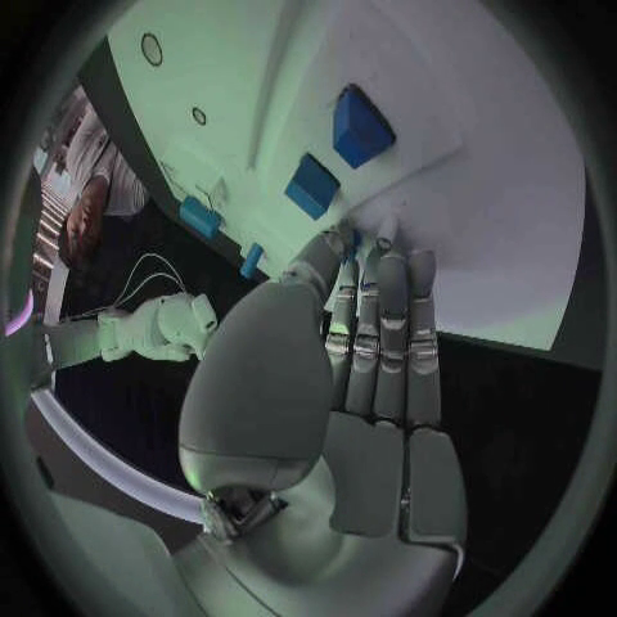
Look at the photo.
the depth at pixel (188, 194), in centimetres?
The camera is 20.3cm from pixel (188, 194).
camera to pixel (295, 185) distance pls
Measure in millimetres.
Roughly 72mm from the viewpoint.
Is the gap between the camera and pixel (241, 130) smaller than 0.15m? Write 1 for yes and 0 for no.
1
